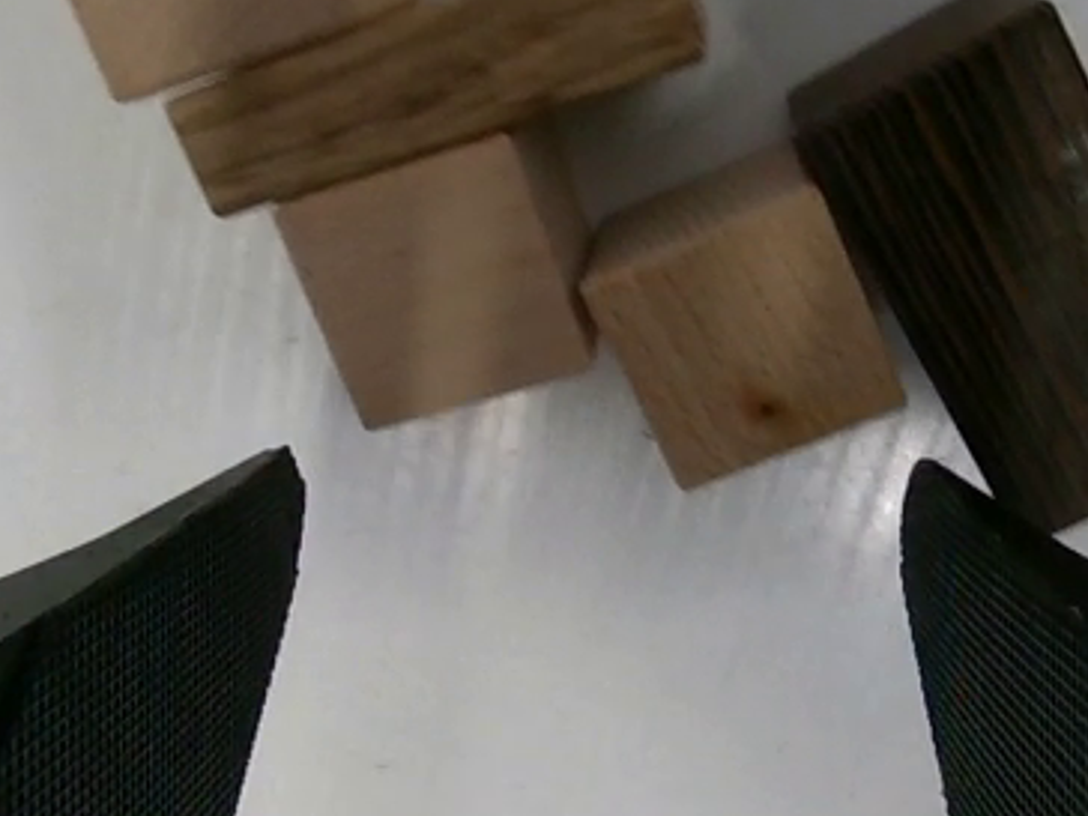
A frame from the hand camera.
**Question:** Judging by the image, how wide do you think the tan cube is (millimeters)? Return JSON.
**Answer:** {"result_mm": 30}

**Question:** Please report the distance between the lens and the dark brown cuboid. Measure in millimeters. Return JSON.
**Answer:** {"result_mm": 129}

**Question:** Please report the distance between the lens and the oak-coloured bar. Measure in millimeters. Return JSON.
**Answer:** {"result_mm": 126}

